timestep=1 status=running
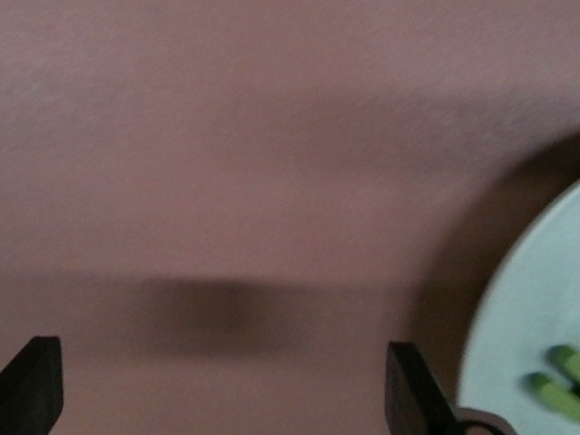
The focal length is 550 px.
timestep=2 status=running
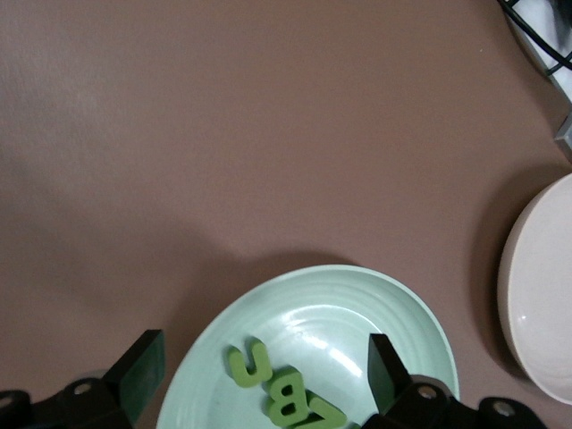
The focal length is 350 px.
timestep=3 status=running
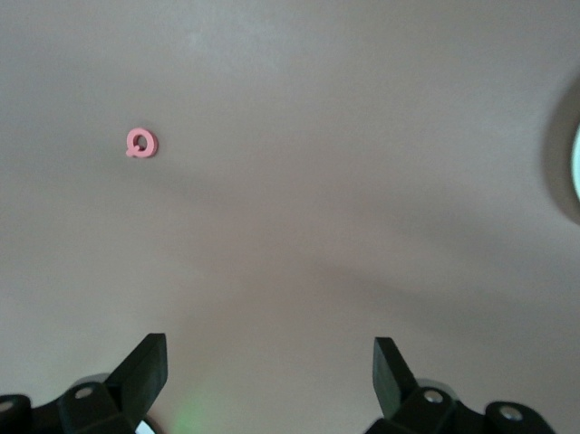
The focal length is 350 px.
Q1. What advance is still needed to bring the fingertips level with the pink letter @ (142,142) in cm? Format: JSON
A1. {"result_cm": 24.5}

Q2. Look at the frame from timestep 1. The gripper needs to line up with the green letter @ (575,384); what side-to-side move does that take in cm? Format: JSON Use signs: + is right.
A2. {"right_cm": 13.0}

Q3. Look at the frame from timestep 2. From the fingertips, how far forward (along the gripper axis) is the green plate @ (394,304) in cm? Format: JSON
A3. {"result_cm": 6.9}

